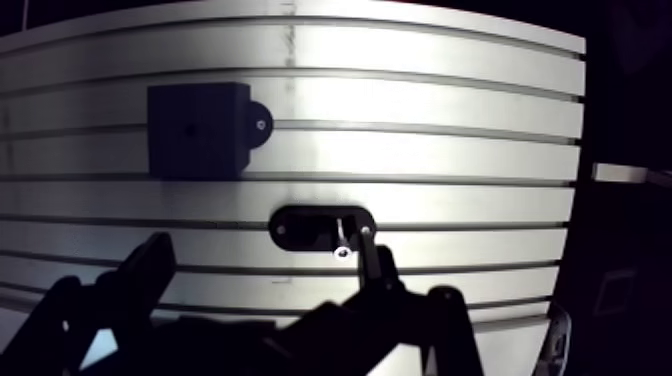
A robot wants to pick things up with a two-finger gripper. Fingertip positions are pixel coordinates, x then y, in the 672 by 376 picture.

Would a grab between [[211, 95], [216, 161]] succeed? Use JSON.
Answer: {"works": false, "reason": "too_narrow"}

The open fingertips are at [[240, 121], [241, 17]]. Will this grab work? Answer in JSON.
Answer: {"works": false, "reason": "finger_hits_object"}

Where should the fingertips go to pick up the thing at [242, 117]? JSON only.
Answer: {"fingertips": [[209, 76], [219, 180]]}

